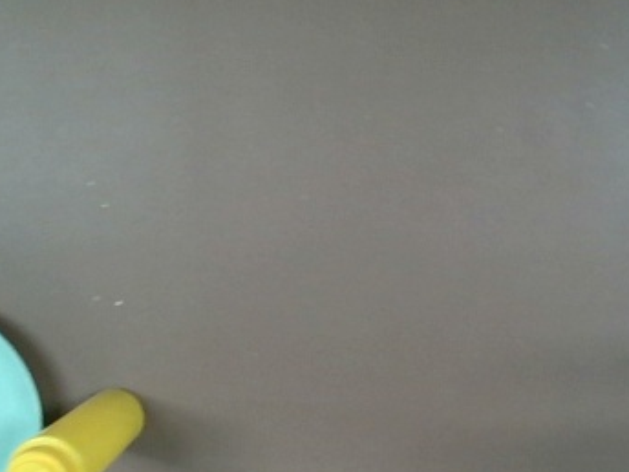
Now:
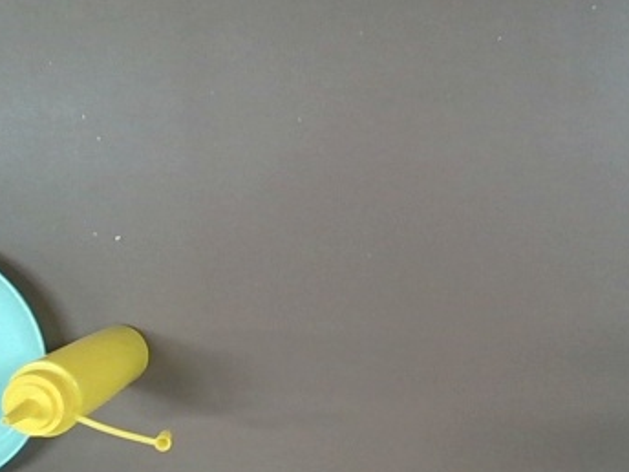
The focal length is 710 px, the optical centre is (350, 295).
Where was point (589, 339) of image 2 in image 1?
[576, 416]
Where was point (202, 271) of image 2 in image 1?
[201, 339]
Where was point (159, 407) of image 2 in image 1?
[154, 470]
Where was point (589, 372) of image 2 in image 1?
[575, 448]
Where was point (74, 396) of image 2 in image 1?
[76, 471]
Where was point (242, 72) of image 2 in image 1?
[249, 147]
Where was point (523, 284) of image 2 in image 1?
[515, 362]
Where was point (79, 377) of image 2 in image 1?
[81, 451]
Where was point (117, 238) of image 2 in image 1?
[118, 303]
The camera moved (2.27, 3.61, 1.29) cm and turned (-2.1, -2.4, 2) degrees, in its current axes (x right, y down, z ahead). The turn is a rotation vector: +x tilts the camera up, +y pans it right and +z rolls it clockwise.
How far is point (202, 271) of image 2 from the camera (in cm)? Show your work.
Match in image 1: (201, 339)
Lens distortion: small
Corrected for the turn = (201, 339) rotated by (2.1, 2.4, -2) degrees = (233, 317)
Shift in y = 317 - 271 = 46 px
Pixels from centre = 317 - 295 = 22 px
Depth = (focal length * move down - pixels from centre * move ahead) / shift = (710 * 3.61 - 22 * 1.29) / 46 = (2563.1 - 28.38) / 46 = 2534.72 / 46 = 55.1 cm
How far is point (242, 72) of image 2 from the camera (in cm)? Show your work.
Match in image 1: (249, 147)
Lens distortion: small
Corrected for the turn = (249, 147) rotated by (2.1, 2.4, -2) degrees = (273, 124)
Shift in y = 124 - 72 = 52 px
Pixels from centre = 124 - 295 = -171 px
Depth = (focal length * move down - pixels from centre * move ahead) / shift = (710 * 3.61 - (-171) * 1.29) / 52 = (2563.1 - (-220.59)) / 52 = 2783.69 / 52 = 53.5 cm
